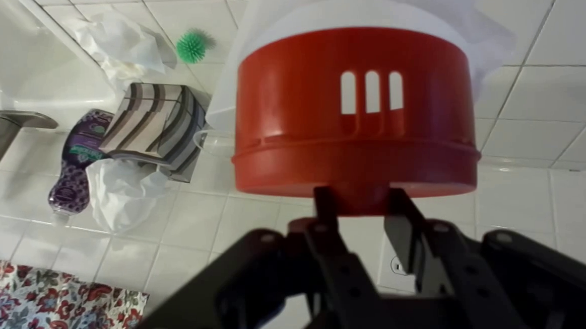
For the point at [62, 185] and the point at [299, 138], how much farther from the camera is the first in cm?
55.9 cm
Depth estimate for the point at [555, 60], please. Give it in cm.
41.6 cm
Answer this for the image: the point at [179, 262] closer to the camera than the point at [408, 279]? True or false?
False
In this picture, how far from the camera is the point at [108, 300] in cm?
64.2 cm
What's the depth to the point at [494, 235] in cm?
12.0 cm
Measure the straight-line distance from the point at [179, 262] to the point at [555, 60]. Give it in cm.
65.9 cm
